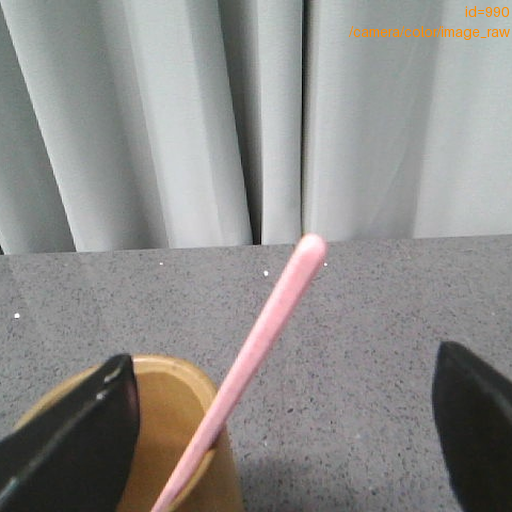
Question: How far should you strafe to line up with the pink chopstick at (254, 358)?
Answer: Left by 12 mm.

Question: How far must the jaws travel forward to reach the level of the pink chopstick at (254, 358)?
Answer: About 39 mm.

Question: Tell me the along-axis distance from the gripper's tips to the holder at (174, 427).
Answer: About 96 mm.

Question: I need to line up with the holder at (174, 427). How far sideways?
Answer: Left by 52 mm.

